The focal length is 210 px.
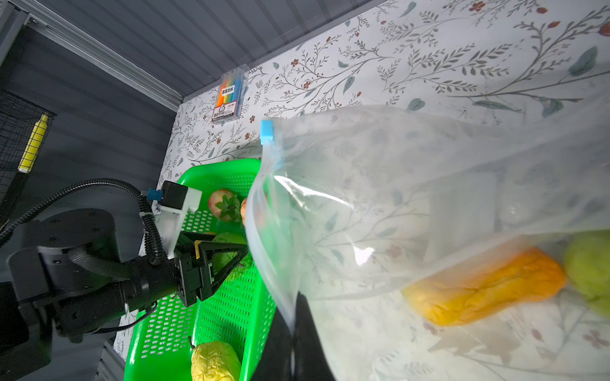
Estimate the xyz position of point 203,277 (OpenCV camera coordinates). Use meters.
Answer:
(-0.119, 0.113, 0.280)

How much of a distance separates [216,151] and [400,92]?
42.1cm

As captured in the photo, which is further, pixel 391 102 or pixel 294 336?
pixel 391 102

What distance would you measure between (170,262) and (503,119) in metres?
0.423

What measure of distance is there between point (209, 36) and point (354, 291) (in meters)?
0.613

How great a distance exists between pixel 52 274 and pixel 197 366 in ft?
0.700

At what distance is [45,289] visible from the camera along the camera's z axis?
191 millimetres

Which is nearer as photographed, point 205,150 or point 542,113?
point 542,113

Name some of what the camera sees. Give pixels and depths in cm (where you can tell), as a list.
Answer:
- zip-top bag [396, 197]
- orange carrot-like food [489, 287]: 18.5 cm

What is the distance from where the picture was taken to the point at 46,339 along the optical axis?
20.0 centimetres

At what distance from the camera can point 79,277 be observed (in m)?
0.197

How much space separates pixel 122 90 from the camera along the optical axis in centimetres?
66.1

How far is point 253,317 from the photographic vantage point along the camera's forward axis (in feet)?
0.772

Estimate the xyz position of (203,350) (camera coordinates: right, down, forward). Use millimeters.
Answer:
(-135, 230, 320)

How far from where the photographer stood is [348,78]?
1.211 feet

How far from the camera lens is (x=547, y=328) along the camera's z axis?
0.182m

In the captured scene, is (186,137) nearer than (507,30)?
No

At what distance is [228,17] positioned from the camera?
48.2 cm
